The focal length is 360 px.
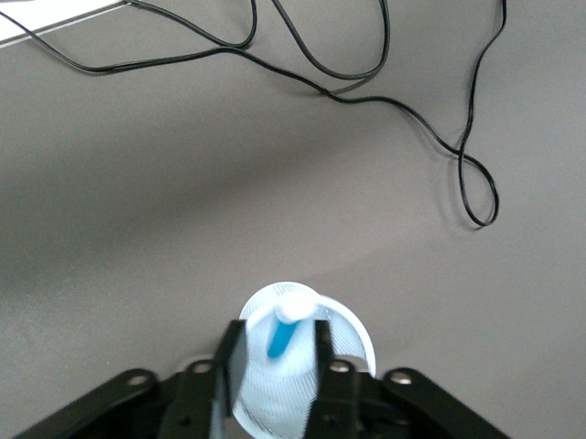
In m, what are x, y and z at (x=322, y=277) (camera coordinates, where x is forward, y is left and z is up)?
(0.312, -0.024, -0.050)

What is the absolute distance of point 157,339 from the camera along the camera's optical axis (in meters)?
0.287

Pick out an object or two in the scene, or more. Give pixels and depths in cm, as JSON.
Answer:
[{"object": "blue cup", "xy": [352, 334], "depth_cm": 23.2}, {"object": "blue marker", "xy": [282, 332], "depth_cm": 22.9}]

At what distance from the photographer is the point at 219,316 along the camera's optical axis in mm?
296

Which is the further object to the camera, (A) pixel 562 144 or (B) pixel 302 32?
(A) pixel 562 144

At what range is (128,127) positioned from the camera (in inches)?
11.70

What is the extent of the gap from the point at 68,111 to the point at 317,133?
0.692 ft

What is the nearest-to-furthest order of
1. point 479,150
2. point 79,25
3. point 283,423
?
point 283,423, point 79,25, point 479,150

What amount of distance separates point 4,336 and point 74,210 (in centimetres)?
10.8

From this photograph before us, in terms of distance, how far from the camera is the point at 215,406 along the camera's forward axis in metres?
0.095

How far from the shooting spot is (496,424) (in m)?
0.327

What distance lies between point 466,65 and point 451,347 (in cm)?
27.7

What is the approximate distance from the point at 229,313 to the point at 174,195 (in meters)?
0.110

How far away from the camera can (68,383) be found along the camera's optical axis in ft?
0.898

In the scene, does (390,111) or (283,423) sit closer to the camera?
(283,423)

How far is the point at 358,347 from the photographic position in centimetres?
23.3

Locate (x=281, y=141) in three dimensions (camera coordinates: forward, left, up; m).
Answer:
(0.317, 0.013, 0.071)

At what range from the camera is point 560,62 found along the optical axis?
37.1 cm
